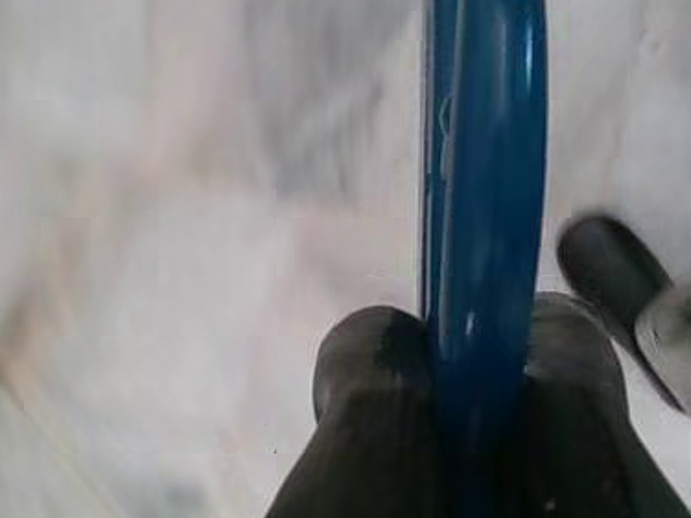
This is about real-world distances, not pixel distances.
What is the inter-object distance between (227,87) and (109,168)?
5.45 inches

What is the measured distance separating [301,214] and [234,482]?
249mm

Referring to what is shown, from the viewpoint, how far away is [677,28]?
1.860 ft

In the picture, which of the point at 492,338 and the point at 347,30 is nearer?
the point at 492,338

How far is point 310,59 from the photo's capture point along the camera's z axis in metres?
0.639

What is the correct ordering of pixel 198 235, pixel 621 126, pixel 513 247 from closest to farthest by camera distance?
pixel 513 247
pixel 621 126
pixel 198 235

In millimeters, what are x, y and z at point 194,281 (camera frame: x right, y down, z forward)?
(-133, 21, 674)

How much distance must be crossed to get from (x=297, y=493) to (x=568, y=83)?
0.578 m

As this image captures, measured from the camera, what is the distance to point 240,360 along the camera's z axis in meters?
0.663

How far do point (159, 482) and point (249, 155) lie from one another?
1.024 feet

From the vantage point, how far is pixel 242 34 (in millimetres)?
653

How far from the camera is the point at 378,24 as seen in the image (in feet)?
2.045

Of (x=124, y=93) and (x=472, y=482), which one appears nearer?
(x=472, y=482)

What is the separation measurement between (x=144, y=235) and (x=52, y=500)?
283 millimetres

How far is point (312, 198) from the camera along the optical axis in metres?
0.643

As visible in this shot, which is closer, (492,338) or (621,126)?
(492,338)

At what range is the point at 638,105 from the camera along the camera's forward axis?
22.68 inches

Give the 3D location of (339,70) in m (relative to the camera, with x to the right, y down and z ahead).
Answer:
(-0.003, -0.155, 0.633)

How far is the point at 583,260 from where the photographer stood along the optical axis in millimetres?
573

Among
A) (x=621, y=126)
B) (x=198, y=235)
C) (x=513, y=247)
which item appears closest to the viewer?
(x=513, y=247)

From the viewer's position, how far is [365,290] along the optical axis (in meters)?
0.633

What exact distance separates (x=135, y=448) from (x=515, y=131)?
0.694m

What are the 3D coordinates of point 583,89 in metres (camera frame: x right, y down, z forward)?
(0.189, -0.133, 0.586)
